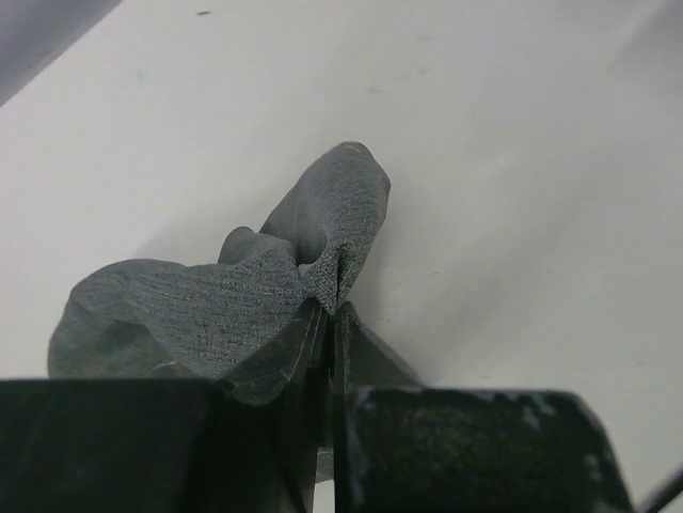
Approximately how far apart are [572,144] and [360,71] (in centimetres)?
19.0

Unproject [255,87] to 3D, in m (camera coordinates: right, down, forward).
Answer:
(-0.080, -0.160, 0.369)

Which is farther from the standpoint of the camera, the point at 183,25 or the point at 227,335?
the point at 183,25

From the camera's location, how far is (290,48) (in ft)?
1.22

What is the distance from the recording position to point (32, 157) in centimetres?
37.7

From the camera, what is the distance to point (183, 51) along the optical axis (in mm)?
381

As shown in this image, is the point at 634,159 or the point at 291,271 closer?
the point at 291,271

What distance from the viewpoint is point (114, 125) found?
0.38 m

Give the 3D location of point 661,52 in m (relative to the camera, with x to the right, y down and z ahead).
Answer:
(0.263, -0.176, 0.336)

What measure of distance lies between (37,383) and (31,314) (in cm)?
40.4

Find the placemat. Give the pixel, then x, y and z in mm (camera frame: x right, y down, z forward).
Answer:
[203,299], at (-62, 15, 181)

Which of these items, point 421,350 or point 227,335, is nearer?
point 227,335

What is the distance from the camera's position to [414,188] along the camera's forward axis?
34.3cm

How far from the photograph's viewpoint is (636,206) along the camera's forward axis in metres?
0.32

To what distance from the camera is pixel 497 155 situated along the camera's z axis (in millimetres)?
340

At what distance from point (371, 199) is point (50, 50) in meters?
0.42

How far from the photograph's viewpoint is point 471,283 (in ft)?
1.08

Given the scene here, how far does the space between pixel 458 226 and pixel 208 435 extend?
0.32 meters
